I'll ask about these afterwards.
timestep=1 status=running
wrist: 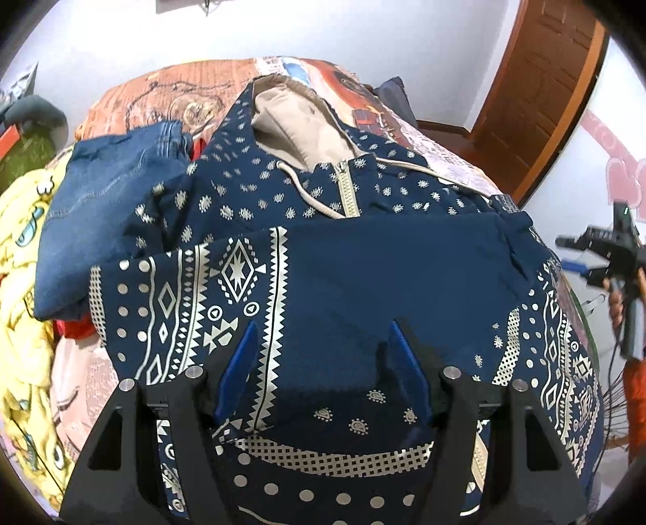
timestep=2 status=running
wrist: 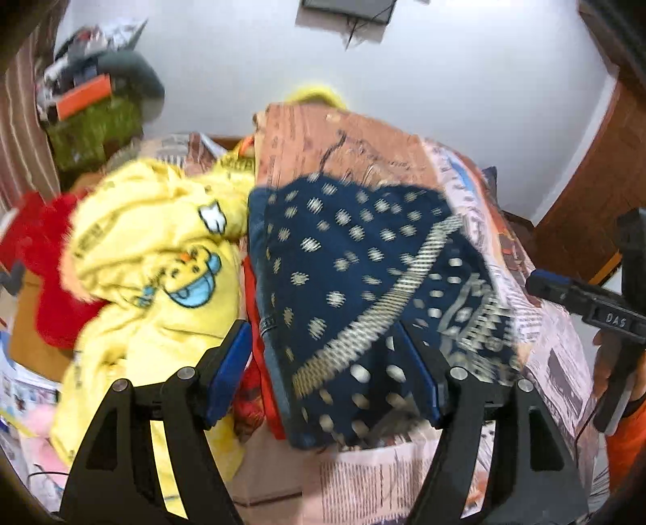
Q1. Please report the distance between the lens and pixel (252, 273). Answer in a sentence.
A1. The camera depth at pixel (252, 273) is 0.308m.

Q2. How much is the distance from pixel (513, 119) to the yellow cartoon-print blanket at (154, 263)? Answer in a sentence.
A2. Pixel (513, 119) and the yellow cartoon-print blanket at (154, 263) sit about 1.858m from each other.

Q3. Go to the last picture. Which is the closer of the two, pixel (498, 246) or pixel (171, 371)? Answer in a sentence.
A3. Of pixel (171, 371) and pixel (498, 246), the one nearer the lens is pixel (171, 371).

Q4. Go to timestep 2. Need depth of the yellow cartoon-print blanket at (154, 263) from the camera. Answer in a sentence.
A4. The depth of the yellow cartoon-print blanket at (154, 263) is 0.232m.

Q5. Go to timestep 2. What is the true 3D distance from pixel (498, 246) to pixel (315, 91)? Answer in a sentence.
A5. The Euclidean distance from pixel (498, 246) to pixel (315, 91) measures 1.068m.

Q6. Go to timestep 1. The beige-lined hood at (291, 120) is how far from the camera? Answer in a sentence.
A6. The beige-lined hood at (291, 120) appears at a camera distance of 0.241m.

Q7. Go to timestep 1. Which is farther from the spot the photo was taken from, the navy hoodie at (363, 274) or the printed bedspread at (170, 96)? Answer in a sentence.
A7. Comparing how far the navy hoodie at (363, 274) and the printed bedspread at (170, 96) are from the camera, the farther is the printed bedspread.

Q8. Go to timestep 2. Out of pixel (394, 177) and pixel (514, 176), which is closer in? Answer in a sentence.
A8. Of pixel (394, 177) and pixel (514, 176), the lower depth value goes to pixel (394, 177).

